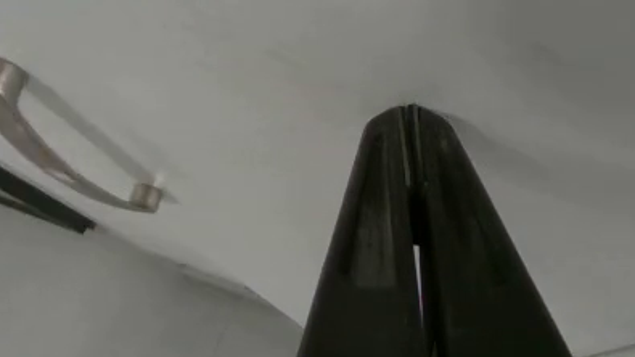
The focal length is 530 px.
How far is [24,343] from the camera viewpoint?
0.998 metres

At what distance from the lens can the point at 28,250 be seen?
1.066 metres

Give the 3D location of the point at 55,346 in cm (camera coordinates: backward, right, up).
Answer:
(-98.3, -45.6, -29.4)

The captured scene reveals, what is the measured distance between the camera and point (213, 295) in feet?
3.151

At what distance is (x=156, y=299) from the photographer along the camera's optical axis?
98.1 cm

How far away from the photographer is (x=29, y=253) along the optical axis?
41.83 inches

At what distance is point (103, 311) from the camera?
3.259ft

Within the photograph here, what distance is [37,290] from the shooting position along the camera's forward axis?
103.3cm

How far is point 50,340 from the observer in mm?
990

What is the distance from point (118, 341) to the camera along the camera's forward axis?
37.95 inches
